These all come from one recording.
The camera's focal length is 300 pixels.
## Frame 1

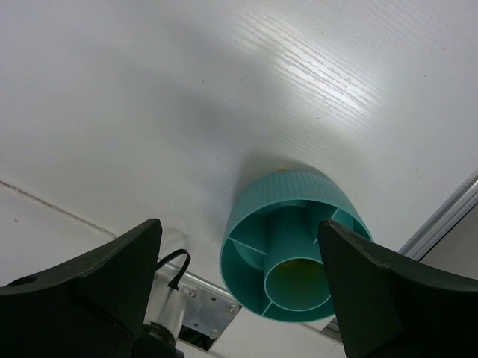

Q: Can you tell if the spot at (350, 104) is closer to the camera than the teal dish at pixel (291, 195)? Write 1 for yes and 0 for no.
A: 0
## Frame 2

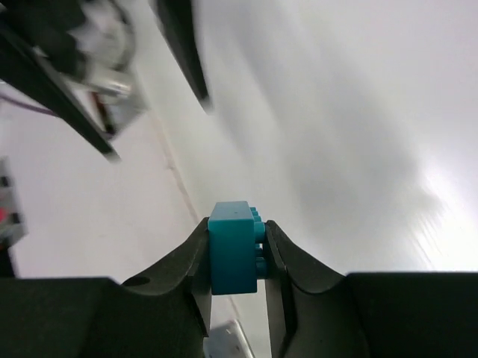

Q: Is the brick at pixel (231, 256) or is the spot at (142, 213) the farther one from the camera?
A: The spot at (142, 213).
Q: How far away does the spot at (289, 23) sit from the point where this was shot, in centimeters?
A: 42.6 centimeters.
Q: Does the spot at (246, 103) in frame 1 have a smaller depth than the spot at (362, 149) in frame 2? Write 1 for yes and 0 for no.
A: 1
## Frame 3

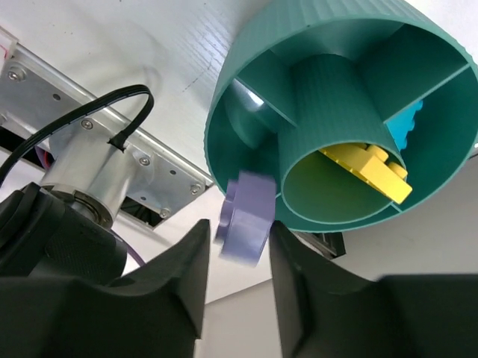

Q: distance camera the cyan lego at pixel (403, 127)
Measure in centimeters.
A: 19.1 centimeters.
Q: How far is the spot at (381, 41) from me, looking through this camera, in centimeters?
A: 18.3 centimeters.
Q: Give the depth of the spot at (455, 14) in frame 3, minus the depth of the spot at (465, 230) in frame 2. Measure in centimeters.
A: -14.2 centimeters.
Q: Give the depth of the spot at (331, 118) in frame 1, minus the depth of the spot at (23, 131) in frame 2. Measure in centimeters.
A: -43.2 centimeters.
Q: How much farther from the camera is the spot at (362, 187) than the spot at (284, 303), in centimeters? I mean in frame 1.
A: 7.5 centimeters.
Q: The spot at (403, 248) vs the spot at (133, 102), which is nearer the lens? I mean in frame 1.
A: The spot at (133, 102).
